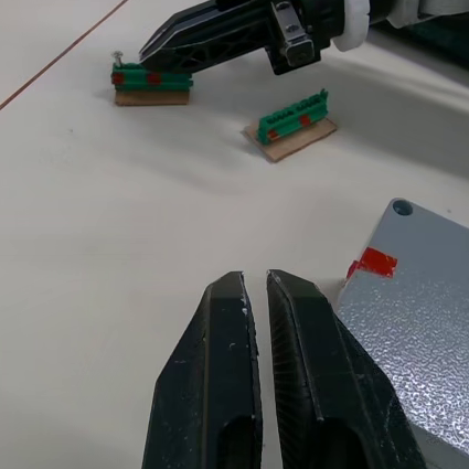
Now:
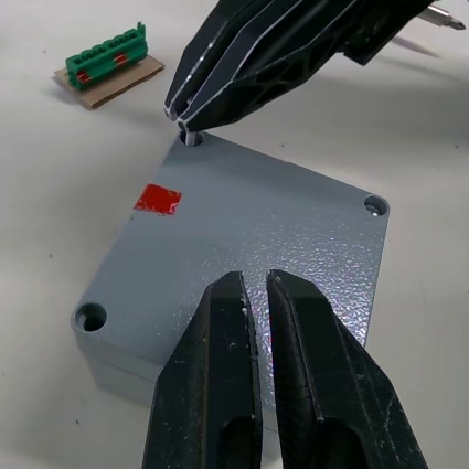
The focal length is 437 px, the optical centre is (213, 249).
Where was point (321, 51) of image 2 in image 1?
moved
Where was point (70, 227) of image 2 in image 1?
[254, 266]
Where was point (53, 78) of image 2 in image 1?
[241, 132]
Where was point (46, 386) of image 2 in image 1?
hidden
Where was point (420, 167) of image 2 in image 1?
out of view
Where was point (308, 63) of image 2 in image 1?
moved
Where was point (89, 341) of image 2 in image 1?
hidden
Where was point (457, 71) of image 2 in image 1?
out of view
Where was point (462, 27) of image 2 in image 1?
out of view
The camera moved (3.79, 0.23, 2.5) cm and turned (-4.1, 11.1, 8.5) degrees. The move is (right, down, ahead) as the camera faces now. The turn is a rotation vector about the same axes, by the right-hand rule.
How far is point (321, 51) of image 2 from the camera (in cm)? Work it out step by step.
Same point in image 1: it moved, so can't triangulate
Estimated depth ≈ 13.1 cm
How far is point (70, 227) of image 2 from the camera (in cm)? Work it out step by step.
Same point in image 1: (254, 266)
Lens distortion: small
Corrected for the turn = (254, 266) rotated by (4.1, -11.1, -8.5) degrees = (169, 235)
Disparity in x = 169 − 70 = 99 px
Pixels from centre = 169 − 213 = -44 px
Depth = (focal length × move right − pixels from centre × move ahead) / disparity = (437 × 3.79 − (-44) × 2.5) / 99 = (1656.23 − (-110)) / 99 = 1766.23 / 99 = 17.8 cm
